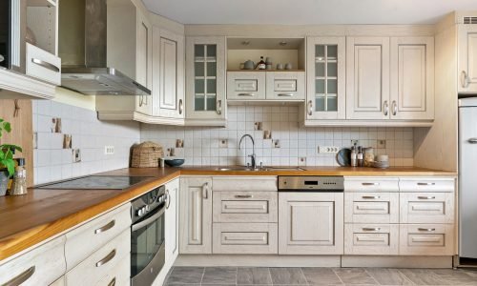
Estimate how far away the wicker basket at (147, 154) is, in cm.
309.2
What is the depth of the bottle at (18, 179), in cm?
146.5
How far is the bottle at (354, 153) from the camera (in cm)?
329.2
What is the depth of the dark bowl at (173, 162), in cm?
315.6
